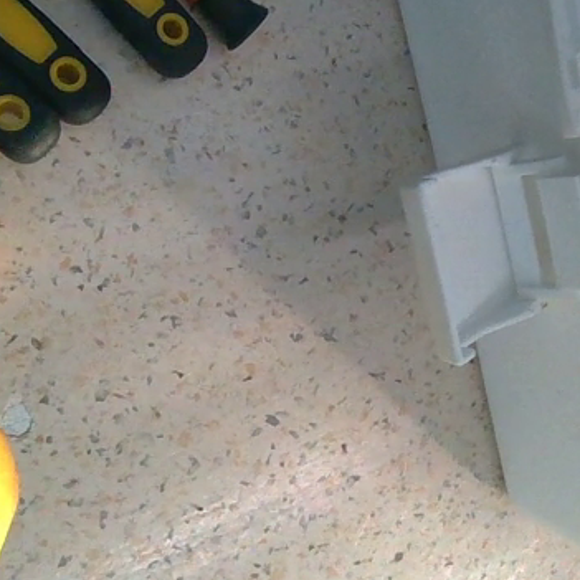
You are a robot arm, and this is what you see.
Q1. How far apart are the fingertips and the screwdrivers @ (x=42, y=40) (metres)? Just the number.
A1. 0.119

